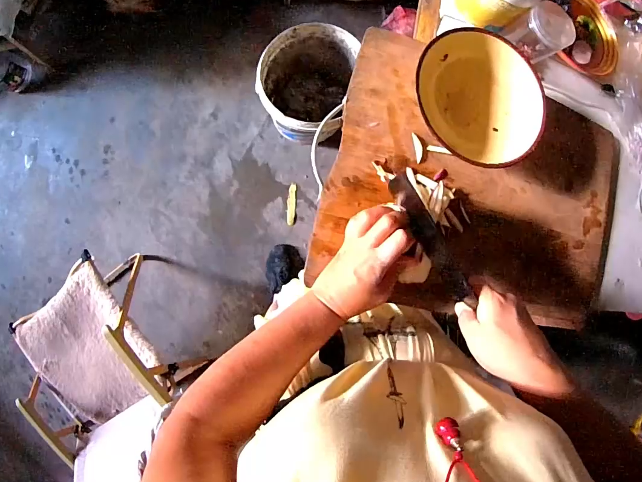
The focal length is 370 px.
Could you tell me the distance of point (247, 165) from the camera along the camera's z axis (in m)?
1.306

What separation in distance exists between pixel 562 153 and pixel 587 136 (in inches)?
2.94

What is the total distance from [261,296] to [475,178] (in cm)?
103.4

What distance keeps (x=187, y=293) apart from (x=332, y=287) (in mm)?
1096

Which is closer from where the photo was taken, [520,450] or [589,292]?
[520,450]

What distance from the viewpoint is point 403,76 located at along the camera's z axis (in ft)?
1.489

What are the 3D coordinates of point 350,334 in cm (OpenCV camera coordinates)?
(3.5, 11.5, 44.4)

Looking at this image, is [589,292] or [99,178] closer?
[589,292]

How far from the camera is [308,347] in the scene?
393mm

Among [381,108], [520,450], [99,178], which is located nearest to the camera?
[520,450]

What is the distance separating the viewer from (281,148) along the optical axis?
1.261m

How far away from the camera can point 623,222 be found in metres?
0.527

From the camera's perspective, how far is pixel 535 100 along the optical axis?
394 mm

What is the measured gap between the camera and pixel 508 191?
1.560 ft

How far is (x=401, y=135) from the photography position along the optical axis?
45.9 centimetres

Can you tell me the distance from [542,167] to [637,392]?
2.731 m

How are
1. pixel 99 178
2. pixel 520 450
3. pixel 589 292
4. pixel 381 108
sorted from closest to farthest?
pixel 520 450 → pixel 381 108 → pixel 589 292 → pixel 99 178

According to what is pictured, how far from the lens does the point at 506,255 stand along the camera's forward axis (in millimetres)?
487

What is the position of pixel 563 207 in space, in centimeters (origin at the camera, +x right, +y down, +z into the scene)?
(37.4, -5.2, 48.7)

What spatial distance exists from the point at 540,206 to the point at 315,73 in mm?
875

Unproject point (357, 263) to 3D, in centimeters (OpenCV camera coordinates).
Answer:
(3.9, 2.4, 39.7)

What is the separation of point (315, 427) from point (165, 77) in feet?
4.736
